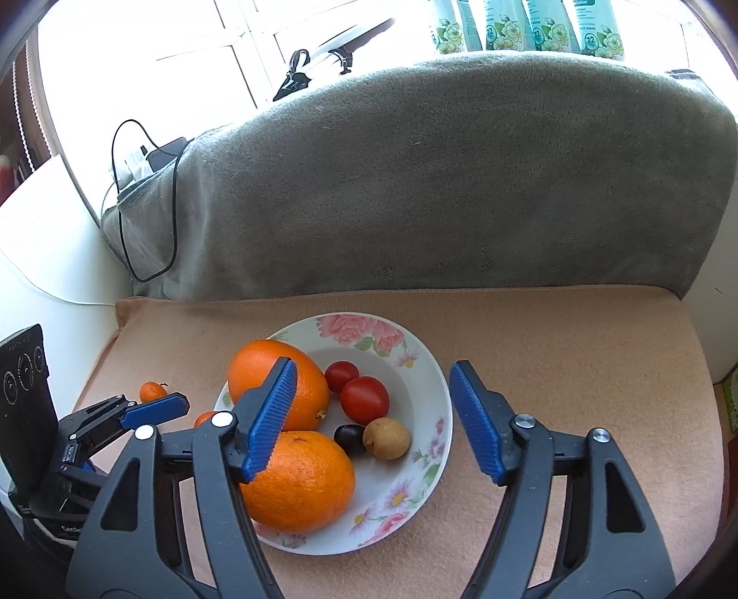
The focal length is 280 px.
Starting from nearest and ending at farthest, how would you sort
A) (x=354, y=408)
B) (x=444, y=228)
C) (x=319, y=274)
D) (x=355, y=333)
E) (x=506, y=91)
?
(x=506, y=91), (x=354, y=408), (x=444, y=228), (x=355, y=333), (x=319, y=274)

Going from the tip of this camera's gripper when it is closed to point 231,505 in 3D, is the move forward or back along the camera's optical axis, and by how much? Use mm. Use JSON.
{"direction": "back", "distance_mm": 87}

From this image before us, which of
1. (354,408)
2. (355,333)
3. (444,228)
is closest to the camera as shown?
(354,408)

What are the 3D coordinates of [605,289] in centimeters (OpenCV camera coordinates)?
(19.6, -0.1, 17.8)

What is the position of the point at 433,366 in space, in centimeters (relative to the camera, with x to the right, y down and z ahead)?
(3.9, 4.6, 16.6)

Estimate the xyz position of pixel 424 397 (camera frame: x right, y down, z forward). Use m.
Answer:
(0.032, 0.065, 0.162)

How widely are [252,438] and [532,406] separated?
0.164 m

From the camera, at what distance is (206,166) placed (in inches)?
7.45

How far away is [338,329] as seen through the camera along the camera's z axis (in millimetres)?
222

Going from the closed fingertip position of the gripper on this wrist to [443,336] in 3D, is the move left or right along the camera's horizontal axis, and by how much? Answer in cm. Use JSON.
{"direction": "right", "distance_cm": 5.4}

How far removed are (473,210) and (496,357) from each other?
0.102 metres

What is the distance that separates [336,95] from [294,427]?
0.667 feet

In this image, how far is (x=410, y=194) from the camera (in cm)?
17.4

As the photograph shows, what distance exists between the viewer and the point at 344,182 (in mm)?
177

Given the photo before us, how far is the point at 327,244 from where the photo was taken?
0.219 metres

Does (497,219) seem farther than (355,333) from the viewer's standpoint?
No

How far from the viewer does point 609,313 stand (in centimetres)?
16.5

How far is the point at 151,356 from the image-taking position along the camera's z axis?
1.029 feet

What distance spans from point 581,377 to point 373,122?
0.694ft

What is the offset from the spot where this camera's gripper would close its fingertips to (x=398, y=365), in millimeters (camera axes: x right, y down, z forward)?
(18, 14, 59)

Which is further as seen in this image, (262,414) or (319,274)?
(319,274)

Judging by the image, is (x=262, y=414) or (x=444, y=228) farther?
(x=444, y=228)

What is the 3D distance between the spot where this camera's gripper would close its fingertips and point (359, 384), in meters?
0.052

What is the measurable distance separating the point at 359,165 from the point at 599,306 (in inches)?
8.30

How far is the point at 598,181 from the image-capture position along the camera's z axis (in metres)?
0.124

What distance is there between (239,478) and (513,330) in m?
0.196

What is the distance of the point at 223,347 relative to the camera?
0.926 feet
